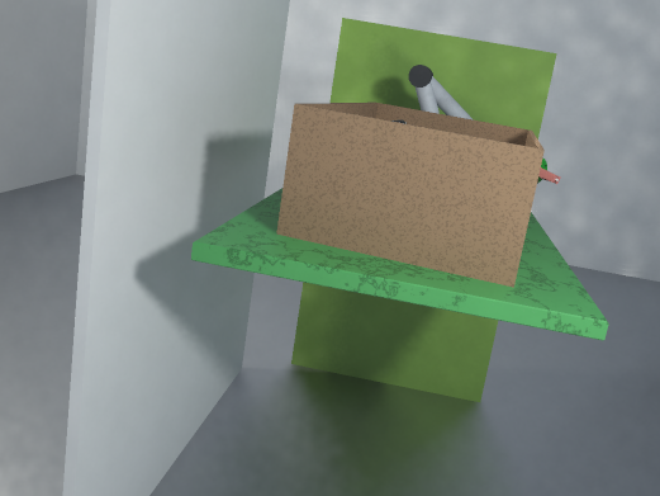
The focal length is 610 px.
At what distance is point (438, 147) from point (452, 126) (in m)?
0.592

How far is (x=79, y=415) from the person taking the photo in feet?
3.394

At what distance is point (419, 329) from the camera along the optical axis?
1.974 meters

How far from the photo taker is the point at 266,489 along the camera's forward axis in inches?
58.69

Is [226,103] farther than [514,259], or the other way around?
[226,103]

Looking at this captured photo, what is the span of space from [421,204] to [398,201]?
1.46 inches

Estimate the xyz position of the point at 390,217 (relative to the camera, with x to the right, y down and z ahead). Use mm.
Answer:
(98, -49, 971)

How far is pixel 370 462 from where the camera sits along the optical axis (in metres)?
1.632

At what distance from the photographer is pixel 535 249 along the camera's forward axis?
119.9 centimetres

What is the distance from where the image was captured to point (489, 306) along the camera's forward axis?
2.865 ft

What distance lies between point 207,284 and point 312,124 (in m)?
0.663

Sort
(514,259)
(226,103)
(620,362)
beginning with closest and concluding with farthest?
1. (514,259)
2. (226,103)
3. (620,362)

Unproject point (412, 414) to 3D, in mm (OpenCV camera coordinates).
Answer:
(254, 507, 1882)

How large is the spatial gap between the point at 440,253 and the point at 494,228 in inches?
3.74

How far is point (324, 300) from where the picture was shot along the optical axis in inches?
79.08

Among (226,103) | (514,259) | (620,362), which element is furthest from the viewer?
(620,362)

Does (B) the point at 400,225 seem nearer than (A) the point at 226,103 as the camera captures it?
Yes

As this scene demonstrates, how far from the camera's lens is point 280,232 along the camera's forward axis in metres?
1.033

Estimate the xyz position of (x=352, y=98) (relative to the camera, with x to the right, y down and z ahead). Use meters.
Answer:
(0.069, -0.456, 1.823)

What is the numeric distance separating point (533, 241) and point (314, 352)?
1.000 meters

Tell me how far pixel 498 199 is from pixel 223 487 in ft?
3.220

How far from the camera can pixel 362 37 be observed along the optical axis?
1771 millimetres
